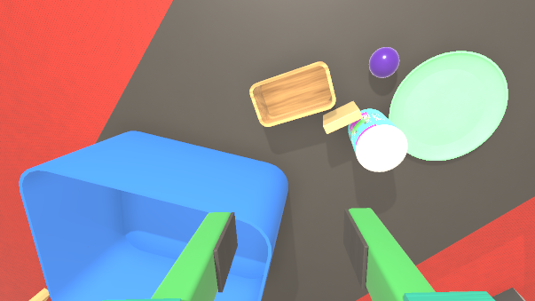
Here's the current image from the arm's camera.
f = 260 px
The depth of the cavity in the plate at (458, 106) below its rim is 0.4 inches.
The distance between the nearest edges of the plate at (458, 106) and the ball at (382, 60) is 0.9 inches.
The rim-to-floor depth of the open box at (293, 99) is 2.3 inches.
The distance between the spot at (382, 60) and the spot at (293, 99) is 5.9 inches.
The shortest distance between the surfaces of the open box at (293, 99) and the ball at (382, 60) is 2.3 inches.
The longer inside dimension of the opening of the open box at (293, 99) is 4.4 inches.
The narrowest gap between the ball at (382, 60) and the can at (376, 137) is 2.0 inches.
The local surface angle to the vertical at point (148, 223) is 90°.
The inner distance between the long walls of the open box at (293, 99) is 2.3 inches.
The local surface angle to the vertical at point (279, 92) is 90°.
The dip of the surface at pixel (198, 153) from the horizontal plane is 90°.
